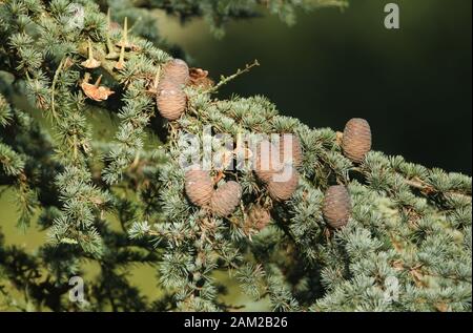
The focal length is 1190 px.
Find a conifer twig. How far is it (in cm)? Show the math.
Pixel: (232, 77)
Edges: (204, 92), (258, 62)
Size in pixels = √((258 - 204)² + (92 - 62)²) = 62 px
True size ≈ 9.7 cm
Distance from the camera = focal length · true size / size in pixels = 1190 · 9.7 / 62 = 186.2 cm
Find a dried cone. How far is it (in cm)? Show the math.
Pixel: (356, 140)
Edges: (355, 162), (357, 118)
Size in pixels = √((357 - 355)² + (162 - 118)²) = 44 px
True size ≈ 6.7 cm
Distance from the camera = focal length · true size / size in pixels = 1190 · 6.7 / 44 = 181.2 cm
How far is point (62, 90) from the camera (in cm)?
185.8
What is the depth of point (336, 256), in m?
1.780
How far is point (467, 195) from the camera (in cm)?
181.5
